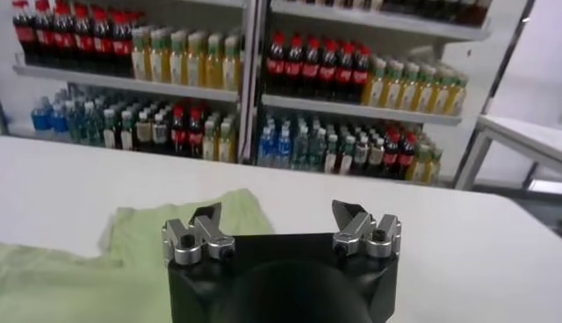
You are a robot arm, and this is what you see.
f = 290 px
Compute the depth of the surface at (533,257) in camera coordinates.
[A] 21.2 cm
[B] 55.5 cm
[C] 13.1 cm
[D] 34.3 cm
D
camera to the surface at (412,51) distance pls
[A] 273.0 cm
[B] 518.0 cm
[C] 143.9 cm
C
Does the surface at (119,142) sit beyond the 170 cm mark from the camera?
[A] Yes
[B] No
B
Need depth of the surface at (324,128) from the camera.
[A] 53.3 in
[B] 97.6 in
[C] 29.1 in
A
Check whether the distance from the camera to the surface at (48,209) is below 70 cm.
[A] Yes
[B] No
A
